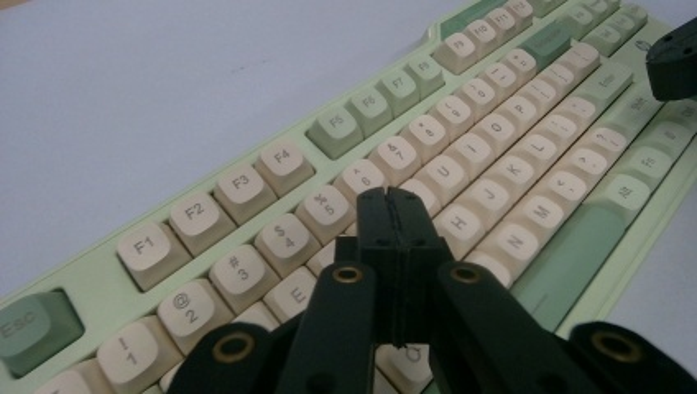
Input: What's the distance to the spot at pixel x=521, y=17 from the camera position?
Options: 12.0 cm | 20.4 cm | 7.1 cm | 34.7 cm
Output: 20.4 cm
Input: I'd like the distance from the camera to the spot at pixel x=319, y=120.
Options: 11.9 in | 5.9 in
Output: 5.9 in
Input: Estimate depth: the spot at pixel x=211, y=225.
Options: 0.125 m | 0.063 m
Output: 0.125 m
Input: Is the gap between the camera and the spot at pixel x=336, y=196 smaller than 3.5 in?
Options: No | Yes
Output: No
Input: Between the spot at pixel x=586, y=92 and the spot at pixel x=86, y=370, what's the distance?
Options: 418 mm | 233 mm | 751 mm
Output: 233 mm
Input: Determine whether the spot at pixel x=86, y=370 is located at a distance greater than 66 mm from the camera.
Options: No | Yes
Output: Yes
